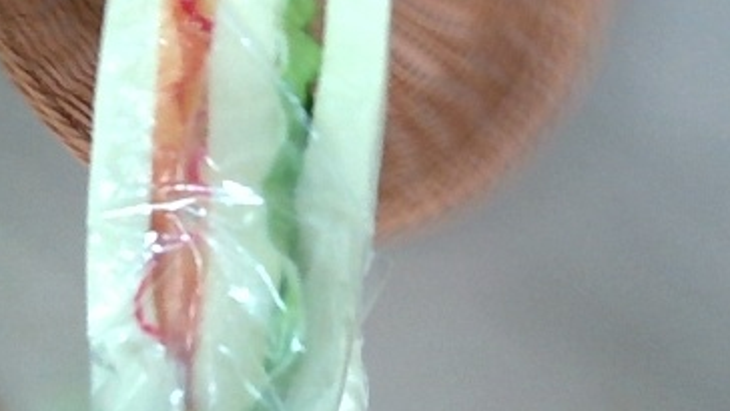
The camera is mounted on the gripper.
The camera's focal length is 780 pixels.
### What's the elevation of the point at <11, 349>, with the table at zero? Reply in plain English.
Its height is 0.0 cm.

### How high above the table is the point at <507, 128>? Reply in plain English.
It's 4.9 cm up.

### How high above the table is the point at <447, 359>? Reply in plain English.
It's 0.0 cm up.

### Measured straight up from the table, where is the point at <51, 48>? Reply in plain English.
Its height is 3.9 cm.

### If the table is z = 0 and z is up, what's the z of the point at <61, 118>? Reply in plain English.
It's 5.5 cm up.

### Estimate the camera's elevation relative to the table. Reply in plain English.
The camera is at 37.0 cm.

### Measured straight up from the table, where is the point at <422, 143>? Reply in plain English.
It's 3.2 cm up.

